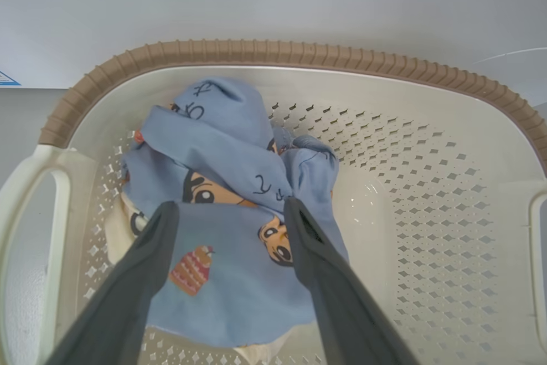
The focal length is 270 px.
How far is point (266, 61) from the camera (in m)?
0.144
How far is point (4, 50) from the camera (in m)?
0.164
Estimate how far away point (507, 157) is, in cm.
16.6
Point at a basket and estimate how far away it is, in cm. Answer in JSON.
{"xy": [445, 145], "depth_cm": 19.6}
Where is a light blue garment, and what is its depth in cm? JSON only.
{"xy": [207, 164], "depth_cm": 11.1}
